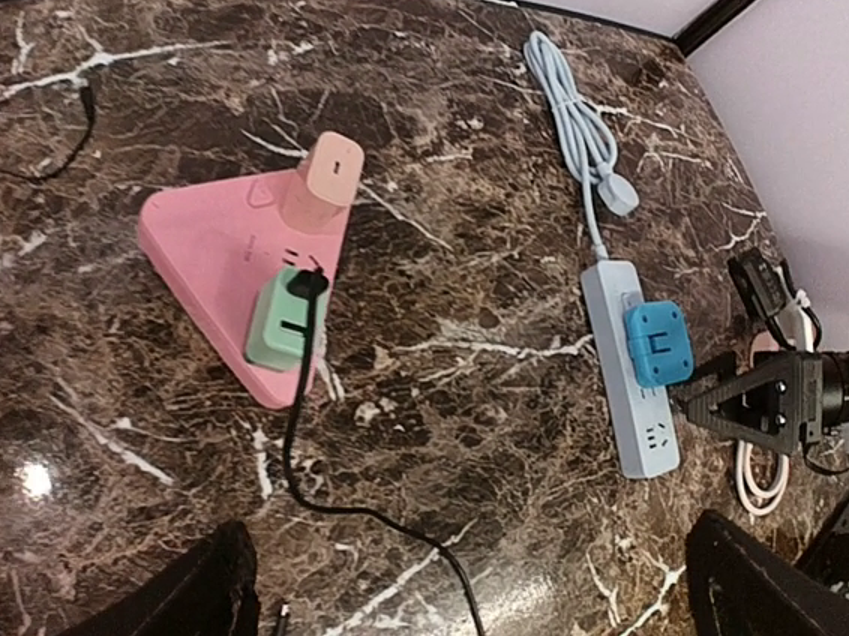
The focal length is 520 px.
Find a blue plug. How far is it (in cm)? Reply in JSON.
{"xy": [657, 341], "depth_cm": 37.0}
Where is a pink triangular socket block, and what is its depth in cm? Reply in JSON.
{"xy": [219, 264], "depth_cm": 24.9}
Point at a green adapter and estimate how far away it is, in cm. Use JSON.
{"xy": [279, 318], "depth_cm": 21.6}
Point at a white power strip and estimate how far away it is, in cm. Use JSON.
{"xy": [638, 435], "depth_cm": 35.2}
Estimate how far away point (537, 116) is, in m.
0.468
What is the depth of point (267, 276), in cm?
26.4
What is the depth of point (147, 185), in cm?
28.2
